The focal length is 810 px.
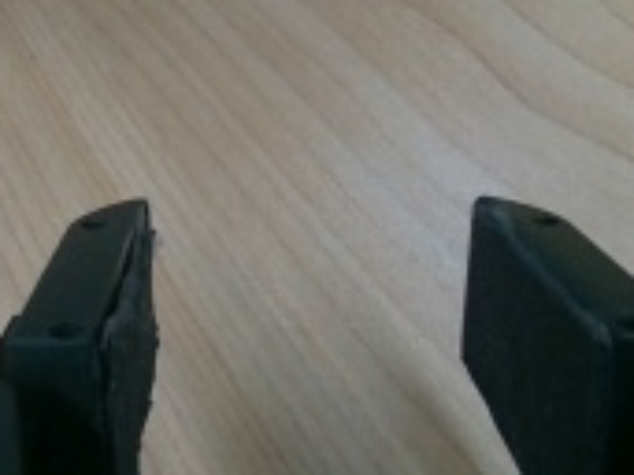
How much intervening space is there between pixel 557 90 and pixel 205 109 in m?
0.063

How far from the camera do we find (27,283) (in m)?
0.133

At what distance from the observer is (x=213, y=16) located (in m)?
0.158

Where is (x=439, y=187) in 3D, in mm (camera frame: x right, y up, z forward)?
(20, 9, 138)

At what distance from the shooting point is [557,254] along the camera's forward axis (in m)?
0.083

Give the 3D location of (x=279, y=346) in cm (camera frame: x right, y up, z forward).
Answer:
(-0.6, -1.7, 12.7)

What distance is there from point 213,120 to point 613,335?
0.306ft

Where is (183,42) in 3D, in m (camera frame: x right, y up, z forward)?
(-0.026, 0.038, 0.155)

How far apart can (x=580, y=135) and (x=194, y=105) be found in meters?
0.068

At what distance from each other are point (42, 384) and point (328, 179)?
79 mm

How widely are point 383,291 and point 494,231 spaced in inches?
1.68

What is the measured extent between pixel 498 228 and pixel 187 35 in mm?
89

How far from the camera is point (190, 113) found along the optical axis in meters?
0.147

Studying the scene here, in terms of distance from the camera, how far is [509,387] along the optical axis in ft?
0.292

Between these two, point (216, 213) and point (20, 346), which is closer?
point (20, 346)

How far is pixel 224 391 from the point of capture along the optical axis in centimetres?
12.4

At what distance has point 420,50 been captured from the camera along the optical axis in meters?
0.152

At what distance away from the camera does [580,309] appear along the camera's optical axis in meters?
0.074

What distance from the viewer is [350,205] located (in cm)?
13.8
